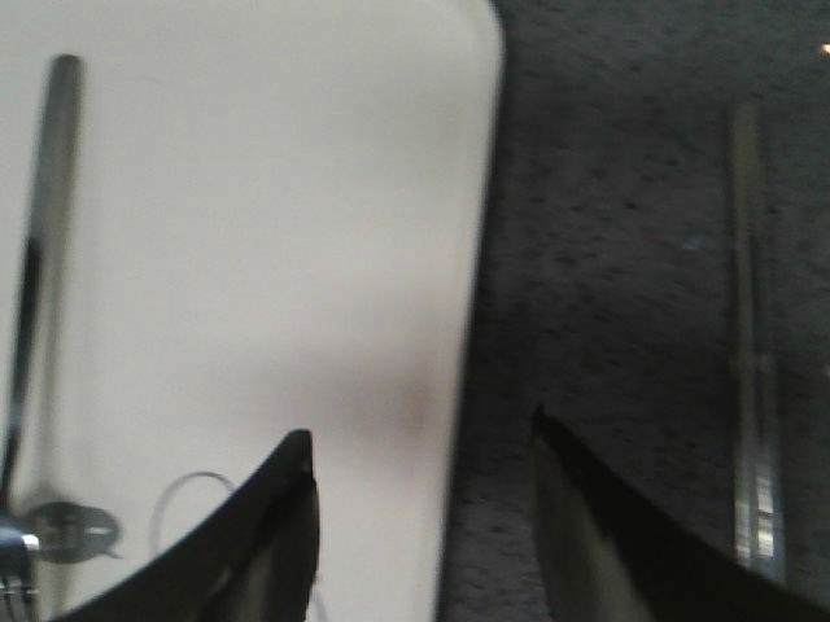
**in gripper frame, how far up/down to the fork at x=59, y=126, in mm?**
up: 50 mm

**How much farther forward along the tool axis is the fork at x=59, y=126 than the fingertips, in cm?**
10.6 cm

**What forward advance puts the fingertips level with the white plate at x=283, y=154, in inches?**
3.9 in

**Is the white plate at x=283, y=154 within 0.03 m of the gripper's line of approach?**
no

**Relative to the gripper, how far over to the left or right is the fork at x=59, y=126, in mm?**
left: 112 mm

